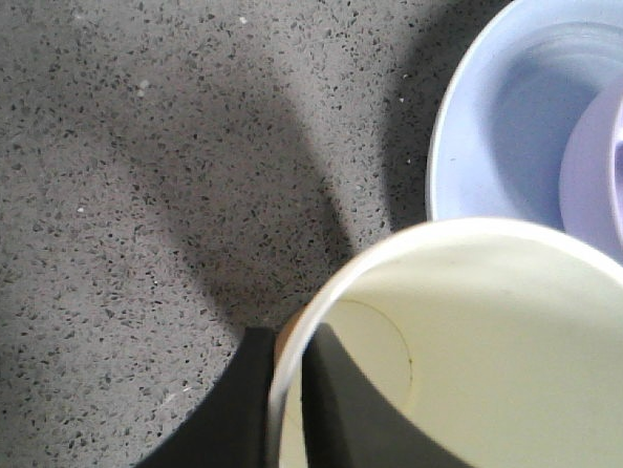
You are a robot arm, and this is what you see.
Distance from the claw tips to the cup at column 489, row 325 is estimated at 66 mm.
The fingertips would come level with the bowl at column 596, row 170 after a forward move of 96 mm.
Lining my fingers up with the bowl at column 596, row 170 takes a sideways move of 123 mm right.
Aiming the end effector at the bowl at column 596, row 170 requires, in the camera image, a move up.
